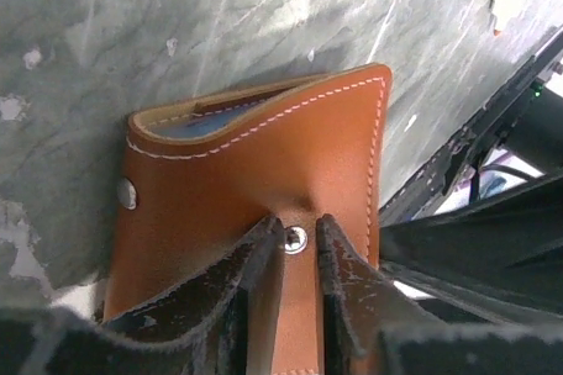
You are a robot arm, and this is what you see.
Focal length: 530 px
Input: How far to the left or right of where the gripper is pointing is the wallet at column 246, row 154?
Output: Left by 1.0 cm.
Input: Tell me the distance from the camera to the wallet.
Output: 12.1 cm.
